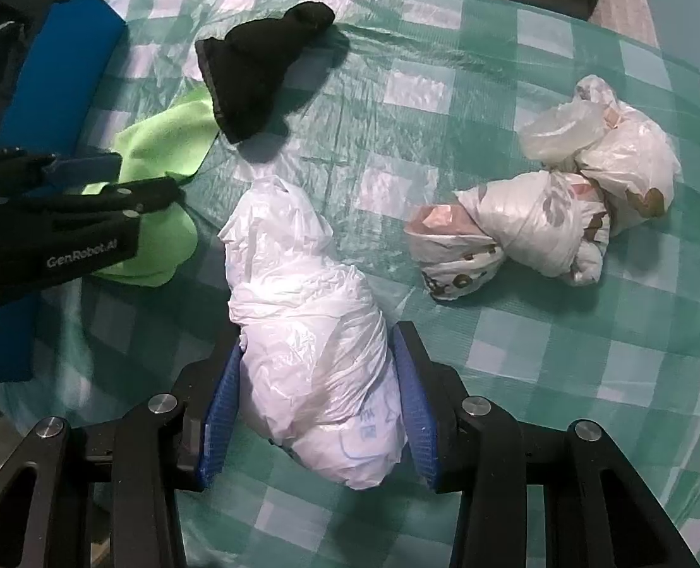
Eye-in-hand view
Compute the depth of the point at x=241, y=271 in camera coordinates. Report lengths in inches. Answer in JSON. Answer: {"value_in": 4.6}
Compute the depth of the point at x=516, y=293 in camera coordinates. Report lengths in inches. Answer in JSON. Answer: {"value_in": 6.7}
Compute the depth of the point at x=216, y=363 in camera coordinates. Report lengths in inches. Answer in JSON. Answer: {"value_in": 3.7}
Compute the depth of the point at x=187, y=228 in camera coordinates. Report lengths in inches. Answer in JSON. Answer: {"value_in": 7.7}
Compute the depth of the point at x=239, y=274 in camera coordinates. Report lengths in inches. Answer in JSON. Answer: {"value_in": 4.6}
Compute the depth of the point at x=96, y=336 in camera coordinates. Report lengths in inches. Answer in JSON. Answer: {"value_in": 8.2}
